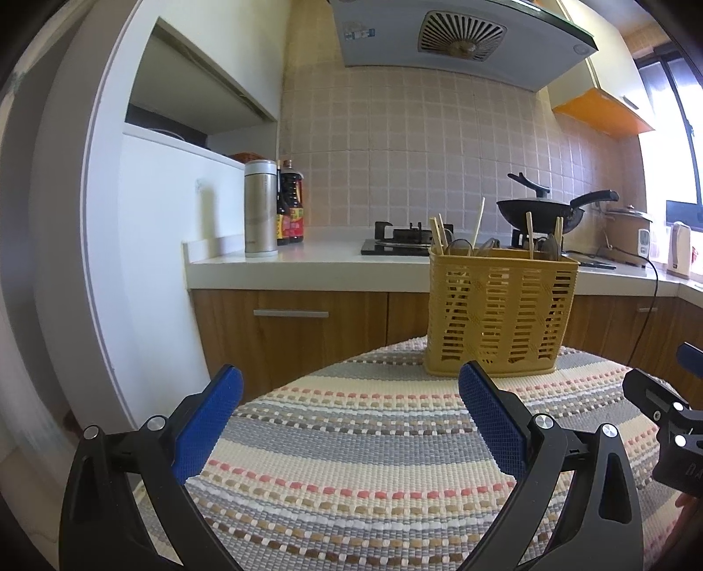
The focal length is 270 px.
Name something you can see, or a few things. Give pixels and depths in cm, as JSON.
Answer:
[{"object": "white kitchen counter", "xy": [307, 257], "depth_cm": 49.2}, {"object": "steel flask", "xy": [261, 208], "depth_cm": 50.8}, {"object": "striped woven mat", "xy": [360, 444], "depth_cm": 21.0}, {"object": "yellow slotted utensil basket", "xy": [501, 312], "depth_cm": 26.5}]

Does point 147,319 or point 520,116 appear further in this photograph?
point 520,116

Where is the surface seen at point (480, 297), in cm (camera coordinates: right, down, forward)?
(13.9, 0.6, 26.7)

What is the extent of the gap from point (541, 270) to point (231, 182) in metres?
0.714

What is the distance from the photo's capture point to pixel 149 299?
36.9 cm

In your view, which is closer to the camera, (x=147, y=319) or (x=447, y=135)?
(x=147, y=319)

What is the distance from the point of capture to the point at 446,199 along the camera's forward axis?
961 mm

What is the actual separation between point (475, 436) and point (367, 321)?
0.996 feet

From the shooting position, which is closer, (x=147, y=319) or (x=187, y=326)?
(x=147, y=319)

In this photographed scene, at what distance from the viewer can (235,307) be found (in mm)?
493

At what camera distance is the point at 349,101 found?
885mm

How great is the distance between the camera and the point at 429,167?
0.935 meters

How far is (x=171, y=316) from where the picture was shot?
1.406ft

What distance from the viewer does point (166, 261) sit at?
1.356ft

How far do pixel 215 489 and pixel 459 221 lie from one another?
107.4 centimetres

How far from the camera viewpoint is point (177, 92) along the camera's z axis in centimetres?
50.7

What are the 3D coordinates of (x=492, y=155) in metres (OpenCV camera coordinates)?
(0.578, -0.555, 0.893)

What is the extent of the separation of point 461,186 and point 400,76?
53.4 cm
